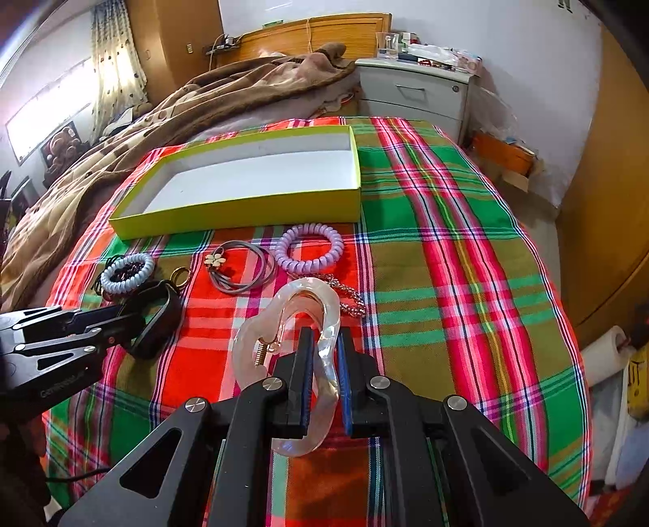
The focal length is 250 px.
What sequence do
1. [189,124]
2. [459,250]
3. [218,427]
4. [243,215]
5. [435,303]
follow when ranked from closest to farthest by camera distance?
[218,427], [435,303], [459,250], [243,215], [189,124]

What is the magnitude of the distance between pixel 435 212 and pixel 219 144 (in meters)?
0.28

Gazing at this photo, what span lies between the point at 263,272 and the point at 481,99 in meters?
1.09

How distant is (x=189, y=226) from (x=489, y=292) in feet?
0.85

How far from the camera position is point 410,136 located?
308 mm

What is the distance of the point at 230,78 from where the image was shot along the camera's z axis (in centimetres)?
96.0

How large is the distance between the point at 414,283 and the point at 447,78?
0.79 m

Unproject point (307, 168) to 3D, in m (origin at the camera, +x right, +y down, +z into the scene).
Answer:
(-0.017, -0.116, 0.263)

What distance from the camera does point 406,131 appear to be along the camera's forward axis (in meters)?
0.32

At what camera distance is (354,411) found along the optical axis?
6.8cm

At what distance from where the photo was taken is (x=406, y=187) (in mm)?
228

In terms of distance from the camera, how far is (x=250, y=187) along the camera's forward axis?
251 millimetres

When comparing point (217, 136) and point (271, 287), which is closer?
point (271, 287)

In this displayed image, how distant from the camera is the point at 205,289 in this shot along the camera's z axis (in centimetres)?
17.4

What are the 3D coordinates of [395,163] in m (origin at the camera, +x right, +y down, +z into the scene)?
(0.084, -0.127, 0.263)

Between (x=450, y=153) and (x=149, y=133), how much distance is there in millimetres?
932

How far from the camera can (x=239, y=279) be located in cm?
17.7

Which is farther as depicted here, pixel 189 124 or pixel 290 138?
pixel 189 124

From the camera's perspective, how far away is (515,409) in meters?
0.10

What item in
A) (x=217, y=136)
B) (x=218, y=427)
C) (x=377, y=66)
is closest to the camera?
(x=218, y=427)

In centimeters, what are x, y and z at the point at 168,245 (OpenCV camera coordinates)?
(-15.0, -2.7, 21.0)

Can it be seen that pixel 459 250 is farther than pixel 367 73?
No

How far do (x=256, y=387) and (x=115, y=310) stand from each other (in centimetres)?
14.8
